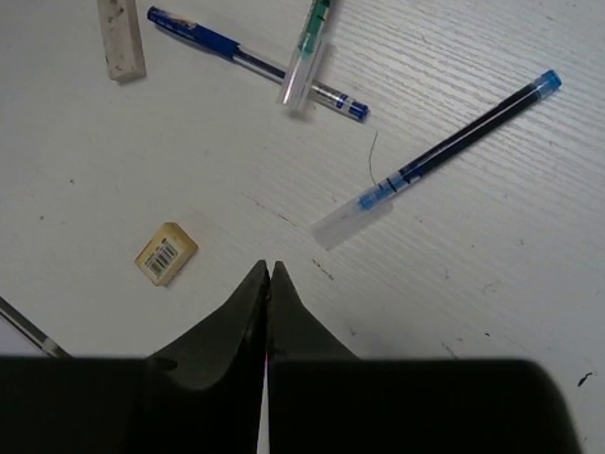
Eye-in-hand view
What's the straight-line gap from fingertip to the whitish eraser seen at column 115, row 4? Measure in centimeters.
23.5 centimeters
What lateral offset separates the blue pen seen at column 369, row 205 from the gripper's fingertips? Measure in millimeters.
47 millimeters to the right
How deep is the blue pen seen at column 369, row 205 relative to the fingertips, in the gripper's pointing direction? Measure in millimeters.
89 millimeters
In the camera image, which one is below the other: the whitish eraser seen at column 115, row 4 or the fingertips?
the fingertips
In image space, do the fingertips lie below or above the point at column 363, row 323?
above
